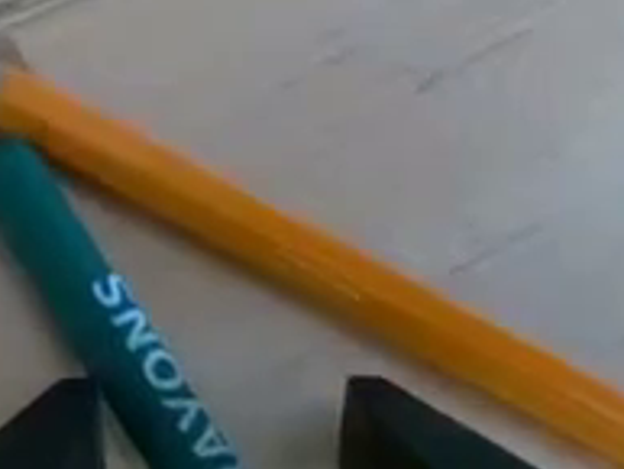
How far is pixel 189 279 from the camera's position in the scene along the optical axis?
0.10 m

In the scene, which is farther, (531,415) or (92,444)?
(531,415)

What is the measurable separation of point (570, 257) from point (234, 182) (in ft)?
0.12

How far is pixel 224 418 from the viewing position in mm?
101

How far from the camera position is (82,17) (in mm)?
109

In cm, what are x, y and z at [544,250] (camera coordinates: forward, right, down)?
(11.7, 2.4, 0.2)

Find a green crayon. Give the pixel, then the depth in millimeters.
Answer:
(150, 383), 97 millimeters

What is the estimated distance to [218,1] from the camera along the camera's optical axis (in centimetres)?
11.5

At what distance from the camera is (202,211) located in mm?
104

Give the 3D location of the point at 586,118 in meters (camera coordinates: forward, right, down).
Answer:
(0.124, 0.030, -0.013)

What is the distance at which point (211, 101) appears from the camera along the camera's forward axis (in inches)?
4.35

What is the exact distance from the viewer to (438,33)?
12.2cm

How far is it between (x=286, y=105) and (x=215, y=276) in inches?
0.81

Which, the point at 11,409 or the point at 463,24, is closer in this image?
the point at 11,409

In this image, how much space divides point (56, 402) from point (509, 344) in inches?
1.79

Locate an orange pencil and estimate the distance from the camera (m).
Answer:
(457, 341), 0.109 m

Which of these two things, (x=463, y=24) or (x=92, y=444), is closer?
(x=92, y=444)

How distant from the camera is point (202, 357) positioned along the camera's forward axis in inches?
4.03
